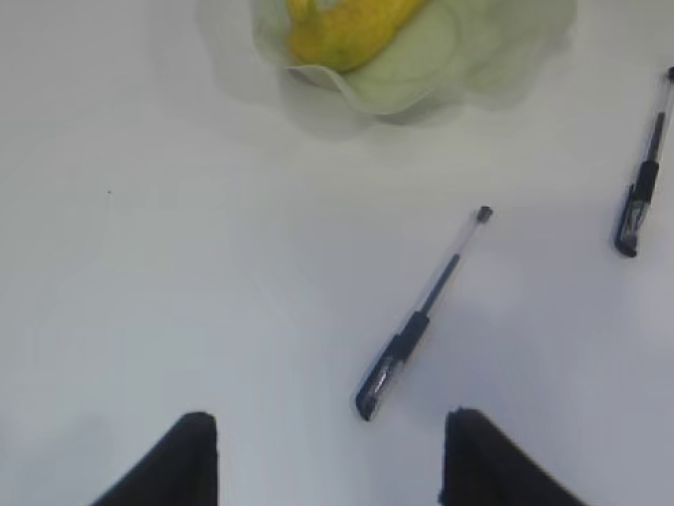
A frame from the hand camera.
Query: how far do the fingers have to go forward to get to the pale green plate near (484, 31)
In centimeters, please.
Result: 39.6 cm.
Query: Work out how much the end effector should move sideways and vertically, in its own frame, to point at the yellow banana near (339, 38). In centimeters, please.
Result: 0.8 cm right, then 6.4 cm up.
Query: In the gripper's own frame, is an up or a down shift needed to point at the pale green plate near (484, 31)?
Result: Up.
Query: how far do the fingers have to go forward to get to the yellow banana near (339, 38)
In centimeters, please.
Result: 33.4 cm.
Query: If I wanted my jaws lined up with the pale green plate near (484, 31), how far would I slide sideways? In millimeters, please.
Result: 110 mm right.
